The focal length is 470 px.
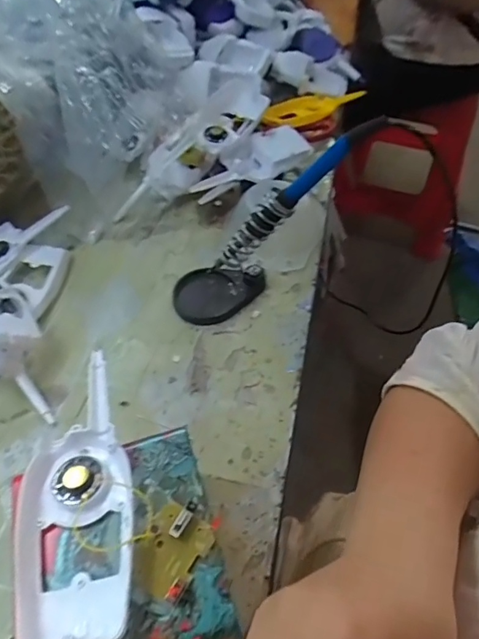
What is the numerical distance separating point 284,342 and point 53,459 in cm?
23.3

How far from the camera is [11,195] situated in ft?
1.81

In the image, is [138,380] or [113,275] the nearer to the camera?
[138,380]

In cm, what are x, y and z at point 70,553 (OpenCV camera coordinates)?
(-9.1, 12.5, 25.1)

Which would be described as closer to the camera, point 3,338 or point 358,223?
point 3,338

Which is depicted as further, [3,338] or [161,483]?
[3,338]

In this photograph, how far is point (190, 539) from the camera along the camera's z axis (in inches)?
9.91

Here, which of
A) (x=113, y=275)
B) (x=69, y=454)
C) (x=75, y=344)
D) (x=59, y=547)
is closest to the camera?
(x=59, y=547)

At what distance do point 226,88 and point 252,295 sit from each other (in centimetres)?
29.1

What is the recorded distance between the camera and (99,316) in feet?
1.51

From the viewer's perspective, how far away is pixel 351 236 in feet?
4.64

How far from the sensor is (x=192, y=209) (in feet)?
1.80

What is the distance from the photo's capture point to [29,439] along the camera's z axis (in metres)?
0.39

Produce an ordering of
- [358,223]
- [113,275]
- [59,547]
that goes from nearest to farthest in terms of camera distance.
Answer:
[59,547] < [113,275] < [358,223]

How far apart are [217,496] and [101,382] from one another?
0.430 ft

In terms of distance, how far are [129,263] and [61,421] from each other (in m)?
0.19

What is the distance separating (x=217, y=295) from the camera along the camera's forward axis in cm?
47.4

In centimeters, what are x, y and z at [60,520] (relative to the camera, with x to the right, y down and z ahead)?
(-9.9, 11.1, 26.0)

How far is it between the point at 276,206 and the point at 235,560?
0.27 metres

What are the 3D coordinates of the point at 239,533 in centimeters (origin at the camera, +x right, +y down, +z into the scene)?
(0.0, 15.5, 34.2)

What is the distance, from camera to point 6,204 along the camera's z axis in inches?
22.23

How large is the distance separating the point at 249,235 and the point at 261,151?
181 millimetres

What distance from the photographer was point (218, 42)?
0.68 metres
